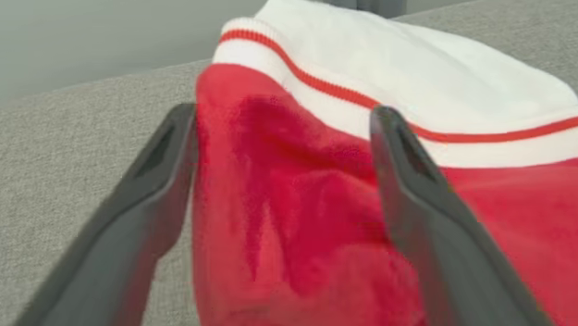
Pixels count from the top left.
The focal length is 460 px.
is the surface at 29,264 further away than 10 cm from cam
Yes
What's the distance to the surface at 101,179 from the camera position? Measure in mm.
Approx. 204 mm
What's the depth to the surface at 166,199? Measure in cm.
Approx. 8.1 cm
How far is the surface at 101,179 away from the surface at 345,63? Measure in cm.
Approx. 12.1 cm
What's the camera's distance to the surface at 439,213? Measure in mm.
Approx. 80 mm
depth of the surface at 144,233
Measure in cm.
Approx. 7.5 cm
